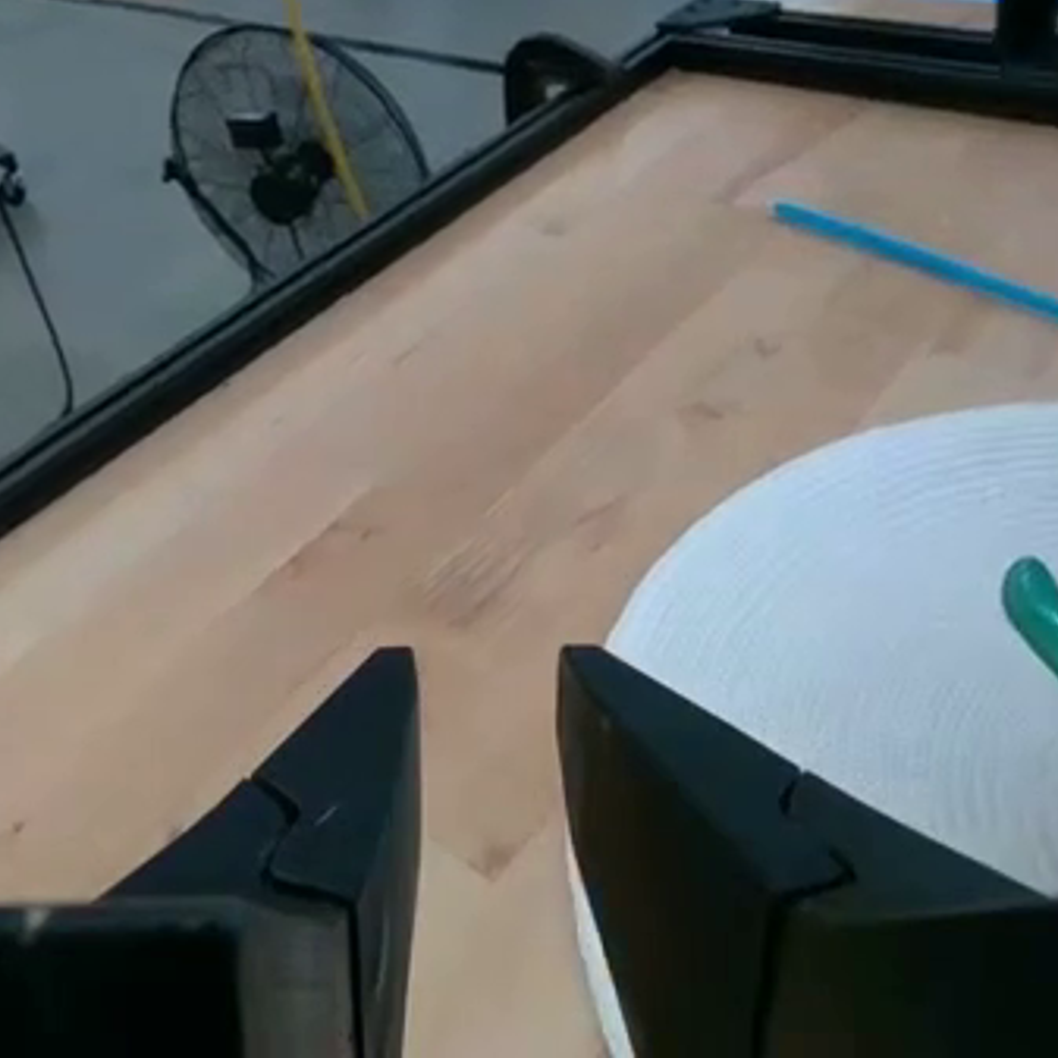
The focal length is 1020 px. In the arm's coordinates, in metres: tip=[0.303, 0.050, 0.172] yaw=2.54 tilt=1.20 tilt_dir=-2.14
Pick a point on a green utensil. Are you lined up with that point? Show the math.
Green utensil: pixel (1043, 616)
Where the gripper would land if it went straight down: below the image
Error right in the image ≈ 0.120 m
Error up in the image ≈ 0.071 m
Image right, in the arm's axes = (cos(yaw), sin(yaw)) = (cos(2.54), sin(2.54)) = (-0.824, 0.566)
Image up, in the arm's axes = (-sin(yaw), cos(yaw)) = (-0.566, -0.824)
Move = error right × image right + error up × image up = 0.120 × (-0.824, 0.566) + 0.071 × (-0.566, -0.824) = (-0.139, 0.009) m
Target = tip + move = (0.303, 0.050) + (-0.139, 0.009) = (0.164, 0.059) m
Length of the move = √((-0.139)² + 0.009²) = 0.139 m
Lined up (within 0.02 m)? 0.139 ≥ 0.02, so no
